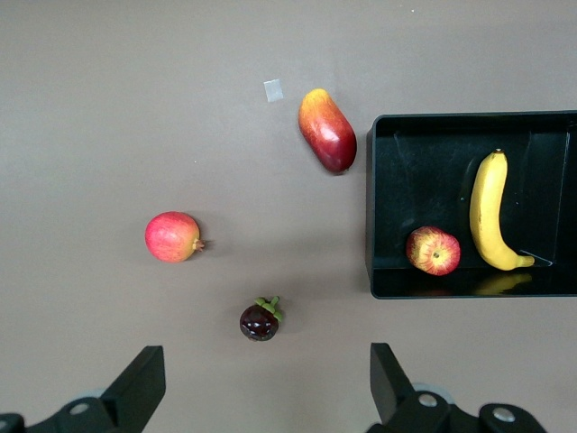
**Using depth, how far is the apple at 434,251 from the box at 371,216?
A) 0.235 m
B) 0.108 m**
B) 0.108 m

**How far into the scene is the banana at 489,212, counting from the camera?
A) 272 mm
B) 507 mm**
B) 507 mm

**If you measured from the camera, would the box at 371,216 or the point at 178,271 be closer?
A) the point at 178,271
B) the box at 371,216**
B) the box at 371,216

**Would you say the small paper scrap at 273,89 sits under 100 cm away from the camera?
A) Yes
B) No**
A) Yes

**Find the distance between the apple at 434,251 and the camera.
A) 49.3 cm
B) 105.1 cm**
A) 49.3 cm

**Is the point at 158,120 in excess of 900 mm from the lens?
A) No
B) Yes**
A) No

